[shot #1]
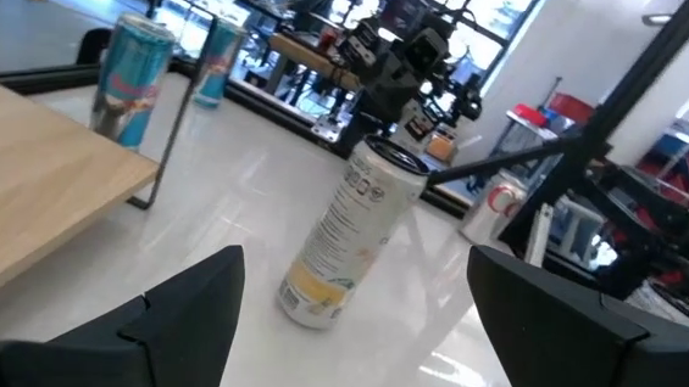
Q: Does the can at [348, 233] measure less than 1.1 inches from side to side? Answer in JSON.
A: {"estimate": false}
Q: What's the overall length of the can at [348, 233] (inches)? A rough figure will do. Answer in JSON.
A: {"estimate_in": 6}
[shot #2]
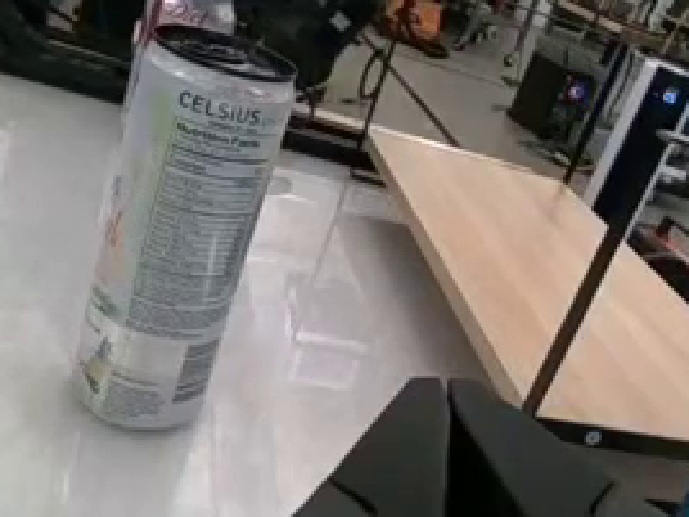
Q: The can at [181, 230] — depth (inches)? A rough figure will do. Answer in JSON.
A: {"estimate_in": 12}
